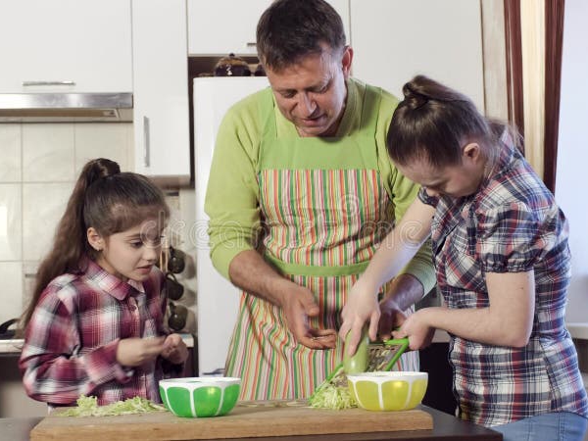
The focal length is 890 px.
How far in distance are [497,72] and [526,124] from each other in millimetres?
402

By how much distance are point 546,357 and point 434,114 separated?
370mm

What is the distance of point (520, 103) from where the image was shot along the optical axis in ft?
9.78

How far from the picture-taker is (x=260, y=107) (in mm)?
1711

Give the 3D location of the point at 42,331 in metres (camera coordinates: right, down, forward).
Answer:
(-0.45, 0.20, 1.61)

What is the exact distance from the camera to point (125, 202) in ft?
5.90

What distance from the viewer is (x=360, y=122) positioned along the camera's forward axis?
1680mm

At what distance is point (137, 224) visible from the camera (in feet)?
5.87

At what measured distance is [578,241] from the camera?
9.44ft

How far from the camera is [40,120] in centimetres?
349

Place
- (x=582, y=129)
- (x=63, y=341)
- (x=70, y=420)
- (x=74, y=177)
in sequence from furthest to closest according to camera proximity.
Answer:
(x=74, y=177), (x=582, y=129), (x=63, y=341), (x=70, y=420)

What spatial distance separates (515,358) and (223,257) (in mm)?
621

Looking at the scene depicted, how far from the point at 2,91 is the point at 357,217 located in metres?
1.97

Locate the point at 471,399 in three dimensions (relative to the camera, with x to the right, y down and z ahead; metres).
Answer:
(0.26, 0.26, 1.28)

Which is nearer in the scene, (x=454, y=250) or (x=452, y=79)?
(x=454, y=250)

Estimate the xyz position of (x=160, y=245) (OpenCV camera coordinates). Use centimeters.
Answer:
(-27, 5, 182)

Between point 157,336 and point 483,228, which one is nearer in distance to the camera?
point 483,228

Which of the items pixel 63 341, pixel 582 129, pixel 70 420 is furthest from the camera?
pixel 582 129

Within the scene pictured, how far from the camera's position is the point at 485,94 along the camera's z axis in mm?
3380

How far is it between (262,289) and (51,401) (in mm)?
427

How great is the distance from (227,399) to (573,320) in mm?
2037

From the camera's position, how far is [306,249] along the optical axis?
1.66 meters

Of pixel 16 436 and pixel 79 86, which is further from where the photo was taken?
pixel 79 86
